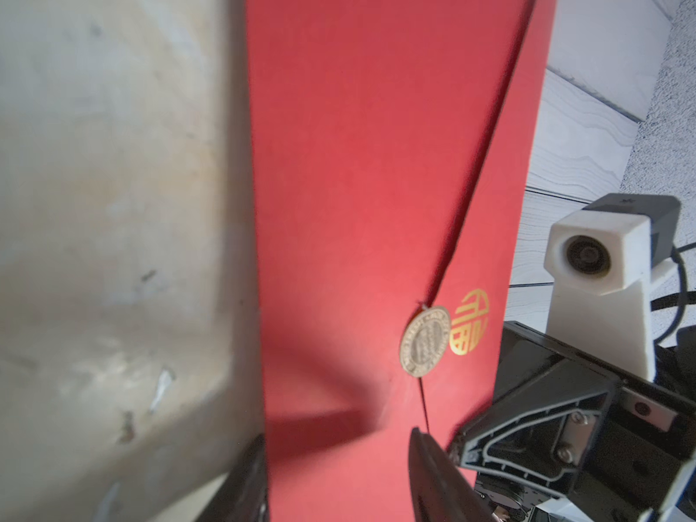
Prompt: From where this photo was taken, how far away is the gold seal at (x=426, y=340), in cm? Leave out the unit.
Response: 10

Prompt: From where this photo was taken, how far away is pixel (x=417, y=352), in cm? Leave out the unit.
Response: 10

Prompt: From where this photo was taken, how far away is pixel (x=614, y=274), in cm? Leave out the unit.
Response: 13

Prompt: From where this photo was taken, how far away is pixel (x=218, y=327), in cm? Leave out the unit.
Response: 7

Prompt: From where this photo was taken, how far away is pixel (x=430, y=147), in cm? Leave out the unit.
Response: 8

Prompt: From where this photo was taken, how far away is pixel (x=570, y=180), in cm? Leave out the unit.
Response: 55

